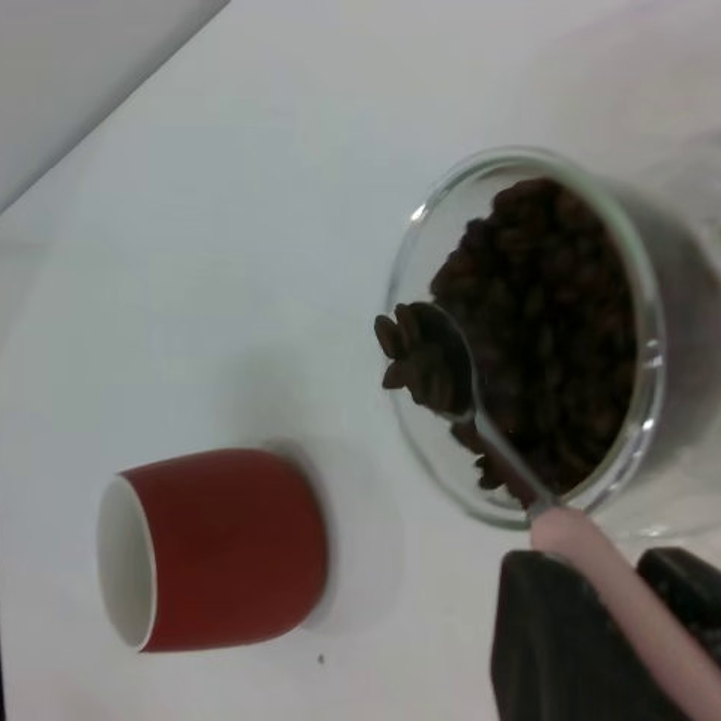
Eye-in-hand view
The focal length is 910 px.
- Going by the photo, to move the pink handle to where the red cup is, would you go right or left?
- Left.
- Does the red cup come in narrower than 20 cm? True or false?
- True.
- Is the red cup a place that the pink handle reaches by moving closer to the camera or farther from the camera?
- Farther.
